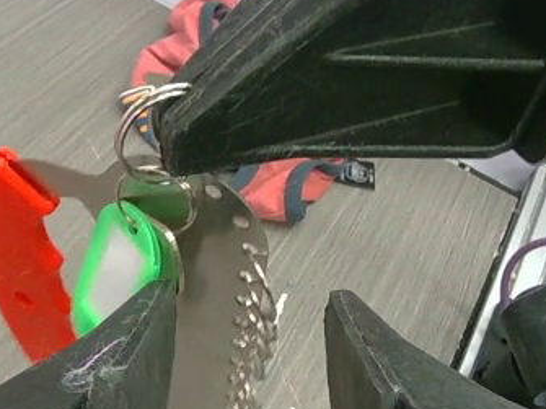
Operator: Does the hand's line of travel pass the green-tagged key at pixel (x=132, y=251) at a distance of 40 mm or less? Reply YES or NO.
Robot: YES
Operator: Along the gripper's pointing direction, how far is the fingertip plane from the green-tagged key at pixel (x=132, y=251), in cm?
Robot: 0.7 cm
